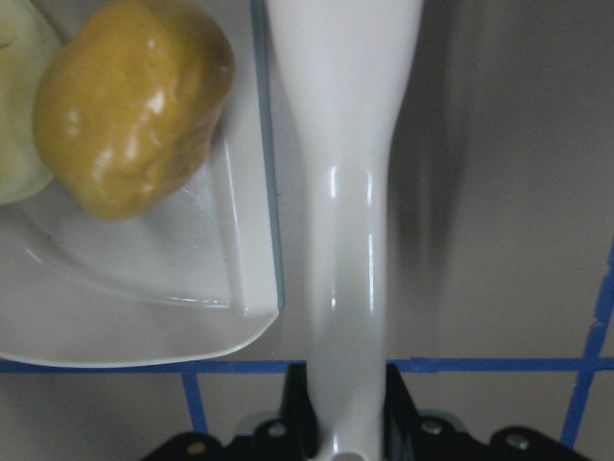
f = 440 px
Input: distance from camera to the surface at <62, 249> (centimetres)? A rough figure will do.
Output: That's 24 centimetres.
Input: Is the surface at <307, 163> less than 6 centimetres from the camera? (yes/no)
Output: no
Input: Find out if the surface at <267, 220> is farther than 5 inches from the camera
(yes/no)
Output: yes
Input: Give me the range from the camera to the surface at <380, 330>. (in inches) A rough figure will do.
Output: Around 5 inches.
